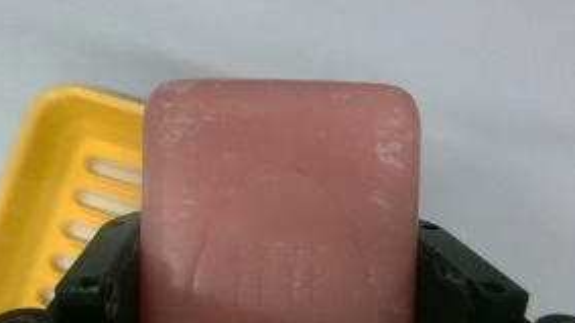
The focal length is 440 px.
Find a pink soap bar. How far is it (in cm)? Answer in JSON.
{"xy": [279, 240], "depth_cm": 7.0}
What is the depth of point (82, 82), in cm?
24.2
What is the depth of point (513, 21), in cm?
24.9
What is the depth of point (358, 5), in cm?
24.9
